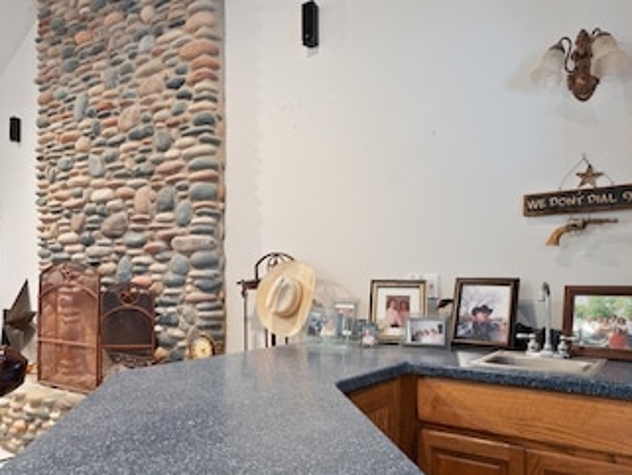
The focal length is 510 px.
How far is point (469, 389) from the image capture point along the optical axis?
167cm

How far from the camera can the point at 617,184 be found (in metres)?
2.03

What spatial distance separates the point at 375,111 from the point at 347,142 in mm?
211

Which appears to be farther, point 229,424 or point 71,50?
point 71,50

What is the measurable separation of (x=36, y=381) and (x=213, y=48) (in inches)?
117

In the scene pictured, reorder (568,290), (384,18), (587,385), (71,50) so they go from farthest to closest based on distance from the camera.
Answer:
(71,50), (384,18), (568,290), (587,385)

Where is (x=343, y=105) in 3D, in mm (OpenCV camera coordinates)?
(145, -681, 2797)

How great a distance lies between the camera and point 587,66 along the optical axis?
209 cm

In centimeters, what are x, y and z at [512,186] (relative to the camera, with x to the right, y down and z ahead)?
(85, -21, 226)

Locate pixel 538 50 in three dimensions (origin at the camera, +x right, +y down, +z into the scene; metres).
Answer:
(0.94, -0.77, 2.26)

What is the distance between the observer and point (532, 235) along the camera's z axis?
219 cm

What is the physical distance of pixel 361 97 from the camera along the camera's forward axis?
274cm

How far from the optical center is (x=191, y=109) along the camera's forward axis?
3.36 meters

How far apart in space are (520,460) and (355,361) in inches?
24.8

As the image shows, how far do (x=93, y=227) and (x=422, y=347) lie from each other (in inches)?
112

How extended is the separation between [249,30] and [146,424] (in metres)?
2.83

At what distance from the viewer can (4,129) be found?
5.12 m

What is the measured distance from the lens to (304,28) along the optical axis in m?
2.94

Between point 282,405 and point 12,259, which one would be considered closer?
point 282,405

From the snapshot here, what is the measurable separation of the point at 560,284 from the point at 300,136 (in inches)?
62.4

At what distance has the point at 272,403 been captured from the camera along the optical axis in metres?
1.17

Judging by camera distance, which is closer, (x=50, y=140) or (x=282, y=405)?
(x=282, y=405)

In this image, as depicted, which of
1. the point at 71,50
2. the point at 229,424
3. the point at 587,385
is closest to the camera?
the point at 229,424
